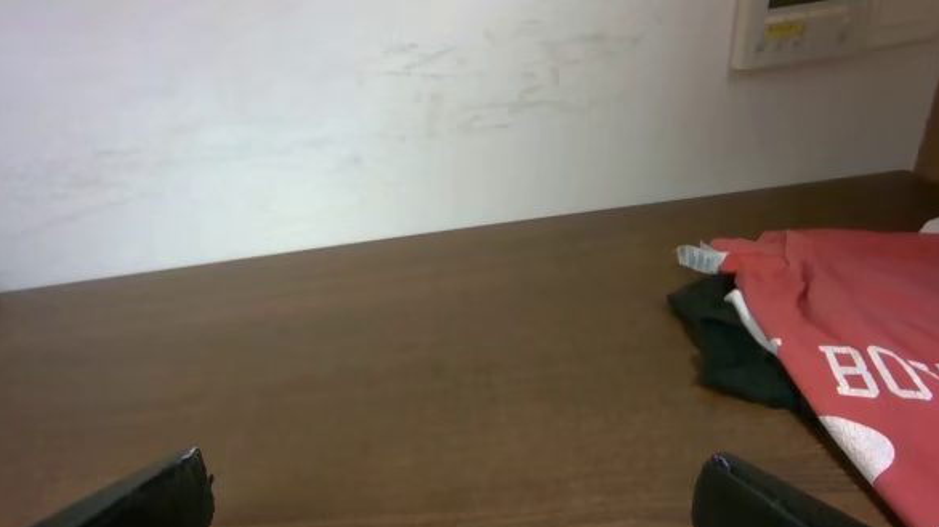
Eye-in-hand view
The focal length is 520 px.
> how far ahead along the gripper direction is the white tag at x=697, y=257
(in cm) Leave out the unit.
35.6
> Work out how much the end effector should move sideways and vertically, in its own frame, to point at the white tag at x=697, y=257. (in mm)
right: 214 / down: 95
